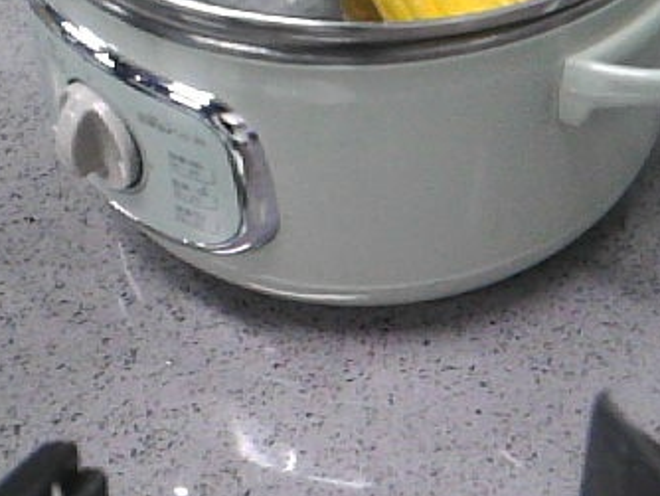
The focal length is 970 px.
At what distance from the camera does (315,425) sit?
34.8cm

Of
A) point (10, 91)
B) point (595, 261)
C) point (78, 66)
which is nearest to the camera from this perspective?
point (78, 66)

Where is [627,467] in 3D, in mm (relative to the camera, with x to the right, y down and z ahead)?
(30, 22, 100)

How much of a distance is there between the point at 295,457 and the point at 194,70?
14.0 cm

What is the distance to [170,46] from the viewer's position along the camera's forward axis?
285 mm

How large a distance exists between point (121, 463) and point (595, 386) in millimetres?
172

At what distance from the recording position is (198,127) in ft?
0.961

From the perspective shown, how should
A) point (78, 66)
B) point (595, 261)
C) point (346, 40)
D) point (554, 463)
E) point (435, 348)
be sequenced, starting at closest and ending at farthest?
point (346, 40), point (78, 66), point (554, 463), point (435, 348), point (595, 261)

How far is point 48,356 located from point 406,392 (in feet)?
0.450

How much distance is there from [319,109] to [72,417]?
0.511 ft

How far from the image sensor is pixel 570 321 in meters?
0.373

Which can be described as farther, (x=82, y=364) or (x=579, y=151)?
(x=82, y=364)

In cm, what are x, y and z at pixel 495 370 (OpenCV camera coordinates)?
(6.1, 4.5, 36.1)

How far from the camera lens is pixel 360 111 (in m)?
0.280

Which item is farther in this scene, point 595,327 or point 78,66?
point 595,327

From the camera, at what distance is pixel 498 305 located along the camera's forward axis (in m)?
0.379

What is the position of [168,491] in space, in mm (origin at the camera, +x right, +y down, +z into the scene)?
(-55, 83, 335)

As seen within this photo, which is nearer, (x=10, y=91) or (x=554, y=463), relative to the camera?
(x=554, y=463)

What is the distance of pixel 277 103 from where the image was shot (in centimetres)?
28.1

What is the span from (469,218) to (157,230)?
110mm

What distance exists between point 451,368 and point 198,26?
16.0 centimetres

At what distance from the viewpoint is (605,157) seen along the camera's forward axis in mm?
334

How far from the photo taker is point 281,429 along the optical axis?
13.71 inches
